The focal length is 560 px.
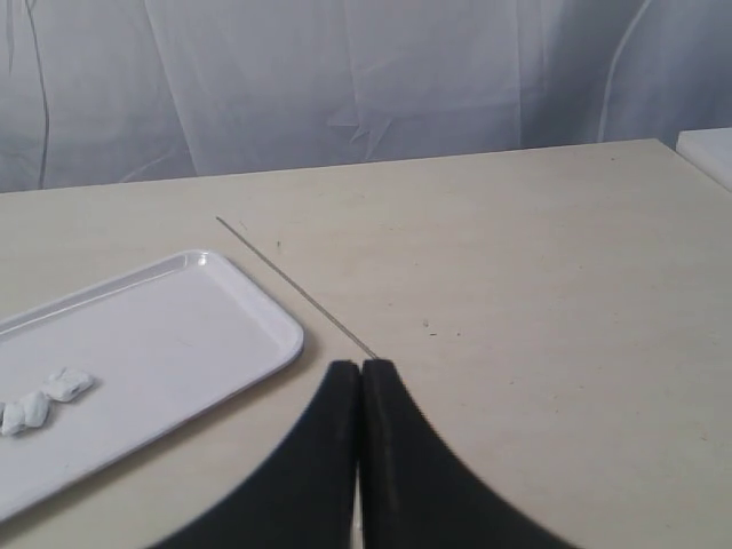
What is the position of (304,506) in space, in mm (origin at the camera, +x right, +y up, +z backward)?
(-7, -30, -67)

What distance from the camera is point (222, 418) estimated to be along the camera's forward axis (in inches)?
13.90

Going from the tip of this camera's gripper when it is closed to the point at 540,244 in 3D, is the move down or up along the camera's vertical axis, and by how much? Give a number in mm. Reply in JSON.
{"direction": "up", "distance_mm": 38}

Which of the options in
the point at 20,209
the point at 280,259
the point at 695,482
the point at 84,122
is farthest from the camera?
the point at 84,122

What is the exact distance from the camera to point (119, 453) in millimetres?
327

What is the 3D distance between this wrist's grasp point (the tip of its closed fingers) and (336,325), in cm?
30.2

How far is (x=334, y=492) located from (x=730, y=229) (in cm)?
52.7

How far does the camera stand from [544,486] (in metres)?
0.295

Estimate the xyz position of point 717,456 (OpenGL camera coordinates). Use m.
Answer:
(0.187, -0.109, -0.301)

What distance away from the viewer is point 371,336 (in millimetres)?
406

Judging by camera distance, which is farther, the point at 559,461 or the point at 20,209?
the point at 20,209

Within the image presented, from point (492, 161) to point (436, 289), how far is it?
0.256 metres

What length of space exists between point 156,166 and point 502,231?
0.532 meters

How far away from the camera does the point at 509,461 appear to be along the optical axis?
0.309m

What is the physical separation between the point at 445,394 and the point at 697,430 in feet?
0.459

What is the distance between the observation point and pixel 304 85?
74.6 cm

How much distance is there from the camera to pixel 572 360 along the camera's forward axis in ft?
1.214

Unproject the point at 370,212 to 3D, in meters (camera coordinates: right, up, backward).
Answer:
(0.006, 0.040, -0.570)

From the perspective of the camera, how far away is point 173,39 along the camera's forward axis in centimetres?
72.2

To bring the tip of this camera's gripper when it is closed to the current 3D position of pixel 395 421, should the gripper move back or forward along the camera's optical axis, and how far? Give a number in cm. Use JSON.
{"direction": "back", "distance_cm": 3.0}

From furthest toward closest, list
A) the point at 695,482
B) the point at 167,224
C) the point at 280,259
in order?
the point at 167,224
the point at 280,259
the point at 695,482

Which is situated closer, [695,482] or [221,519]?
[221,519]

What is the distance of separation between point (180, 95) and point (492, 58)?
1.355 ft

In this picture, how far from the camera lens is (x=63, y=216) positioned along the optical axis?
2.035 feet

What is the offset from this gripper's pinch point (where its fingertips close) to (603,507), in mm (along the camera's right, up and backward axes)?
(119, -95, -162)

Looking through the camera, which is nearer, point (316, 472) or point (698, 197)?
point (316, 472)

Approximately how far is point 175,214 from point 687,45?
64.8cm
